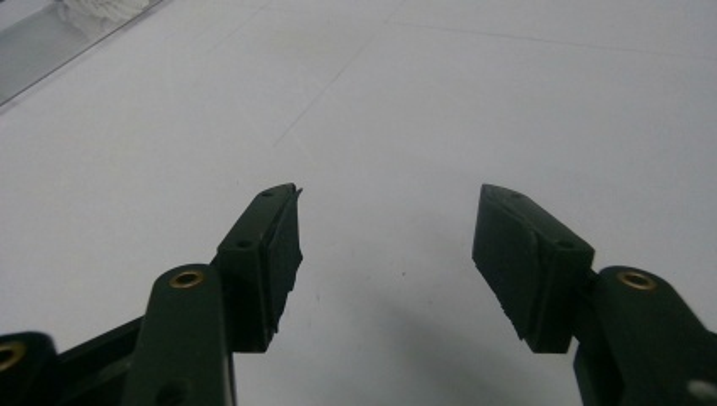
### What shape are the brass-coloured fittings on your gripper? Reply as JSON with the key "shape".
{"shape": "ring"}

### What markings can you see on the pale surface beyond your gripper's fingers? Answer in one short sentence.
It has a few thin, faint lines running across it.

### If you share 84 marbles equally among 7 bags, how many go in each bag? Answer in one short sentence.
Each bag gets 12 marbles.

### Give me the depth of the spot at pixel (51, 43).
34.5 cm

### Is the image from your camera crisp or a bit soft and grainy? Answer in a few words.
A bit soft and grainy.

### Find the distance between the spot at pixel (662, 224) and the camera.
14.0 cm

